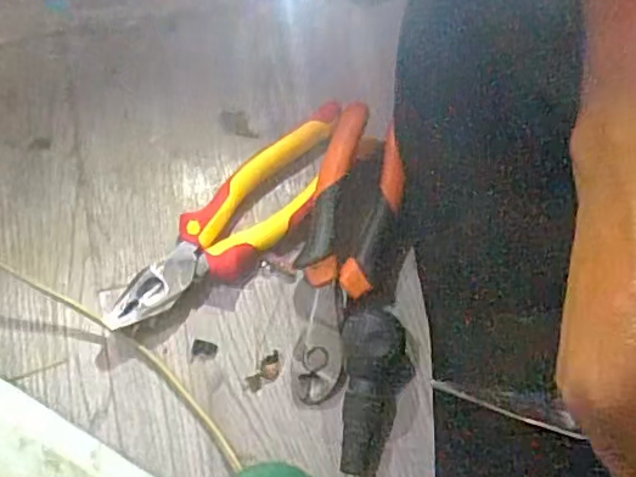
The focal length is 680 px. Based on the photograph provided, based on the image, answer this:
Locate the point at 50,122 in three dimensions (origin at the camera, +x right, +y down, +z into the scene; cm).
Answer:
(-18.3, -7.9, 47.6)

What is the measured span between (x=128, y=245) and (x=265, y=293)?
0.313ft

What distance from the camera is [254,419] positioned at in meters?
0.416

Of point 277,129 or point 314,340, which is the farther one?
point 277,129

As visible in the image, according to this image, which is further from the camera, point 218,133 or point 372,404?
point 218,133

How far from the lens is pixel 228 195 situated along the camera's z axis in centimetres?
42.6

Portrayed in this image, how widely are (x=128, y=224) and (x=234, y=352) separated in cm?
11.0

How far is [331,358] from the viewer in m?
0.416

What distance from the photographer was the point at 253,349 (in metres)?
0.424

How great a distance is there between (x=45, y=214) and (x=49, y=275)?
0.044 metres

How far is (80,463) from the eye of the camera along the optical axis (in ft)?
1.101

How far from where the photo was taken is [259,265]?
1.425 feet

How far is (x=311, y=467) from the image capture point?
410 mm

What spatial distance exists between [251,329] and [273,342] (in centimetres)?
1.6

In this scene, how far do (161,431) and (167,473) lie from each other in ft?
0.082

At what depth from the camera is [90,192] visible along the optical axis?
45.6cm

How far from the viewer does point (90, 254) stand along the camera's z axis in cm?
44.5

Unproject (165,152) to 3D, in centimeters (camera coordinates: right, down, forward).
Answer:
(-10.1, -5.7, 46.1)

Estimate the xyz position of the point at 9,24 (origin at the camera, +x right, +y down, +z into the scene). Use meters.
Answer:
(-0.212, -0.146, 0.479)

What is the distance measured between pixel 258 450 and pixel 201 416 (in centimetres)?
4.0

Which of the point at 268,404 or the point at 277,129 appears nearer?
the point at 268,404
